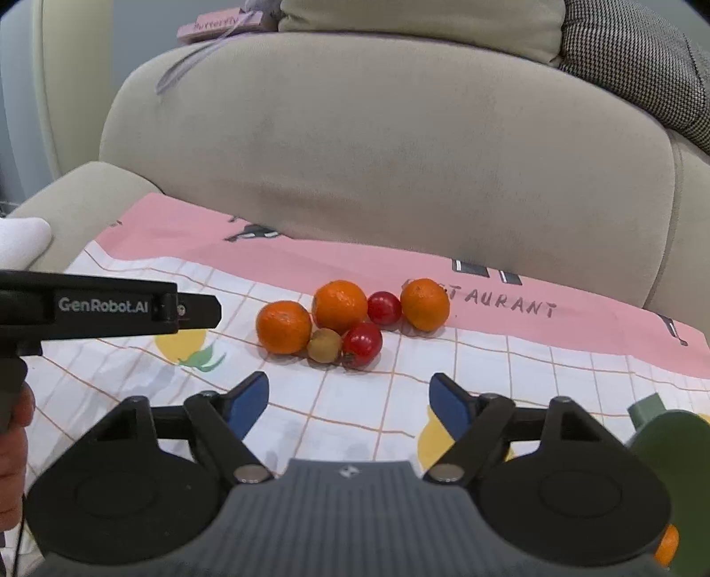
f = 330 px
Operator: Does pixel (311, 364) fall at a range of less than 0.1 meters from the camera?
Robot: no
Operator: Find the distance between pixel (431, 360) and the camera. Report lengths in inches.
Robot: That's 10.0 inches.
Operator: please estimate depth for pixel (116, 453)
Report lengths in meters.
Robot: It's about 0.053 meters away.
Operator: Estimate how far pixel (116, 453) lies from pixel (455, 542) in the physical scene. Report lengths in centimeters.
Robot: I get 6.9 centimeters.
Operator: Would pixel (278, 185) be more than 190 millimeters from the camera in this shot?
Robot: yes
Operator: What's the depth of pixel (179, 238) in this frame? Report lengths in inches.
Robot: About 14.5 inches from the camera.
